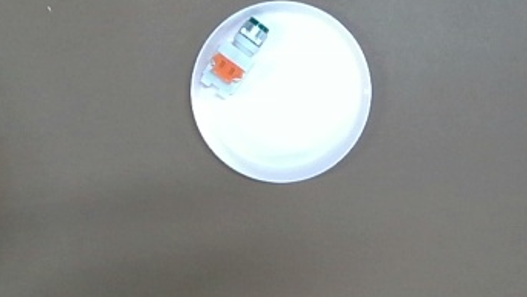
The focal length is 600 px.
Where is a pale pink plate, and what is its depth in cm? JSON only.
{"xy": [309, 122], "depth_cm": 62.6}
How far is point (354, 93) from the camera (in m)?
0.62
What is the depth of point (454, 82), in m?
0.62
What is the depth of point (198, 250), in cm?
64.9
